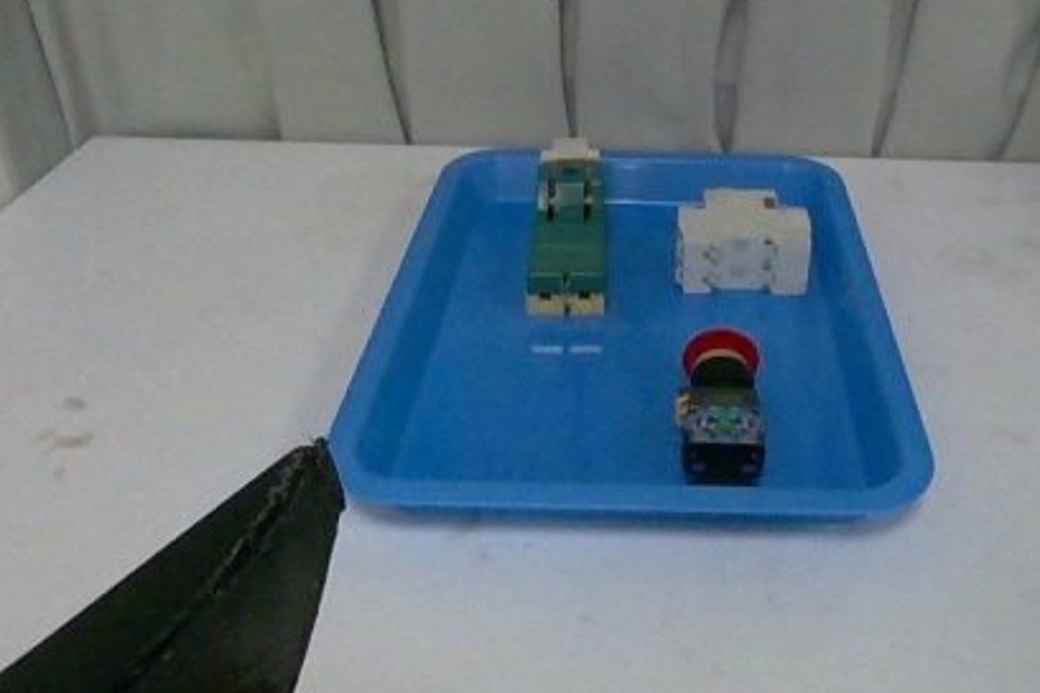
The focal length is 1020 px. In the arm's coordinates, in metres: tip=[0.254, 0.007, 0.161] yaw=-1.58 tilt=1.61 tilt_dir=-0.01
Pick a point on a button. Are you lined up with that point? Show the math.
Button: at (722, 408)
Going straight down, the gripper lands: below the picture
Offset right in the picture ≈ 0.031 m
Offset up in the picture ≈ 0.294 m
Picture right, in the arm's axes = (cos(yaw), sin(yaw)) = (cos(-1.58), sin(-1.58)) = (-0.009, -1.000)
Picture up, in the arm's axes = (-sin(yaw), cos(yaw)) = (1.000, -0.009)
Move = offset right × picture right + offset up × picture up = 0.031 × (-0.009, -1.000) + 0.294 × (1.000, -0.009) = (0.294, -0.034) m
Goal = tip + move = (0.254, 0.007) + (0.294, -0.034) = (0.548, -0.027) m
Length of the move = √(0.294² + (-0.034)²) = 0.296 m
Lined up (within 0.02 m)? 0.296 ≥ 0.02, so no
